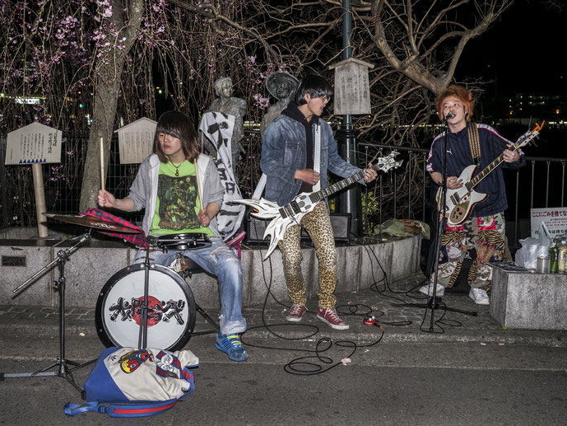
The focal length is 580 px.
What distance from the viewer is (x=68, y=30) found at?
21.1 ft

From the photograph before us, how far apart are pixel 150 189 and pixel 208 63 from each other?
2.62m

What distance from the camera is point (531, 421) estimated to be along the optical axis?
3551 millimetres

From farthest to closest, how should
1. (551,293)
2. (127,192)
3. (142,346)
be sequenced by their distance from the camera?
1. (127,192)
2. (551,293)
3. (142,346)

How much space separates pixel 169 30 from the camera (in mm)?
6548

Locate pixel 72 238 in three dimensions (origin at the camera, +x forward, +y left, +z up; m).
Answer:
(6.49, 2.37, -0.29)

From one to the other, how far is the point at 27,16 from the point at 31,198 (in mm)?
2573

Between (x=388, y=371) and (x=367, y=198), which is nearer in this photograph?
(x=388, y=371)

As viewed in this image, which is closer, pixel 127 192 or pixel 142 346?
pixel 142 346

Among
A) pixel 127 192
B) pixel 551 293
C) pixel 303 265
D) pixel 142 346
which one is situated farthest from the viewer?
pixel 127 192

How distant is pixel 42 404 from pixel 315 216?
267 centimetres

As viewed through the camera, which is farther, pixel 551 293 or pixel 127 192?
pixel 127 192

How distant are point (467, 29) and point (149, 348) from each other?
6.67 meters

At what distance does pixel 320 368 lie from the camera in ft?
14.5

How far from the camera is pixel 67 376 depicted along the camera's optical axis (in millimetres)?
4078

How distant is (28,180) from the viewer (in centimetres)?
741

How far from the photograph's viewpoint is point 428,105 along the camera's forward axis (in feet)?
29.8

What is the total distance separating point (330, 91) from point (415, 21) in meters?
3.94

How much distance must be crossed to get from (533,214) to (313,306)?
8.46 feet

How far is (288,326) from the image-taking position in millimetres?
5305

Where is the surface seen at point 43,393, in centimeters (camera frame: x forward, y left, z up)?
(391, 162, -122)

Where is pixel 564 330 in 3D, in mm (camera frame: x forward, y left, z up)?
(5184, -2504, -1047)

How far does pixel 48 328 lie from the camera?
206 inches
